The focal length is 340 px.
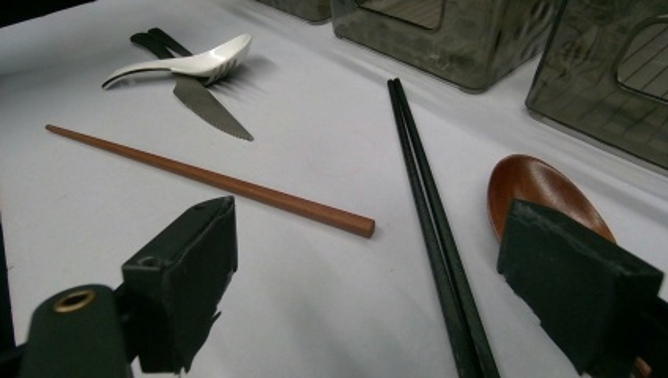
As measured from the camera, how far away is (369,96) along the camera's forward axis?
22.8 cm

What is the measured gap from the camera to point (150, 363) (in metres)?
0.063

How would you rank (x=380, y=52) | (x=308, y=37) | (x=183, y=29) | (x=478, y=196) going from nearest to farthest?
(x=478, y=196), (x=380, y=52), (x=308, y=37), (x=183, y=29)

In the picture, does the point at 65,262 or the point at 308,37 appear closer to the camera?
the point at 65,262

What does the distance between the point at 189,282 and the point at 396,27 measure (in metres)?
0.226

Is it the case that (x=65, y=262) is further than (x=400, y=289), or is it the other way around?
(x=65, y=262)

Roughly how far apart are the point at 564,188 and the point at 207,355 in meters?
0.156

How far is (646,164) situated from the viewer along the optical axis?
16.1 cm

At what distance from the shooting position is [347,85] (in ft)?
0.790

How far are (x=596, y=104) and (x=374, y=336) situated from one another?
0.152 metres

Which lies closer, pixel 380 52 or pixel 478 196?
pixel 478 196

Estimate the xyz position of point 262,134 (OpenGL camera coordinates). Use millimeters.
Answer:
(-44, 35, -214)

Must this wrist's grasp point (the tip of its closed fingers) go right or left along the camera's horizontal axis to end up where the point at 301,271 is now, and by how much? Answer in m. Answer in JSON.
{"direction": "left", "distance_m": 0.022}

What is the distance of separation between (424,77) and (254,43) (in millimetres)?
162

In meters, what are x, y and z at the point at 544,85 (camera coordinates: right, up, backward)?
(0.112, 0.056, -0.180)

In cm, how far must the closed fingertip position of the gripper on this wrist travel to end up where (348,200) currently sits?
5.8

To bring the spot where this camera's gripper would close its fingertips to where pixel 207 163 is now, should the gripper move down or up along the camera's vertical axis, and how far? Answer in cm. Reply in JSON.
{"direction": "up", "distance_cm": 2.5}

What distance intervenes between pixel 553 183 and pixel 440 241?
52 mm

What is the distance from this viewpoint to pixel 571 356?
70mm

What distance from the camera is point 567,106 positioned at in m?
0.175

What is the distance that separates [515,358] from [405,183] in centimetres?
8.8

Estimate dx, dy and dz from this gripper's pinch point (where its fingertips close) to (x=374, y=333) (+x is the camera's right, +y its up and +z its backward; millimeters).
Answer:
(6, -45, -14)

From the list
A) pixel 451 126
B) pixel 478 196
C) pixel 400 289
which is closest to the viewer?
pixel 400 289

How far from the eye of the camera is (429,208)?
0.524 feet

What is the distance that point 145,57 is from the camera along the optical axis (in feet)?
1.028

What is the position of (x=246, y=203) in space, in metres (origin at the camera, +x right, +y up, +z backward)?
(-0.045, -0.007, -0.177)

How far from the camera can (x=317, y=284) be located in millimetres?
142
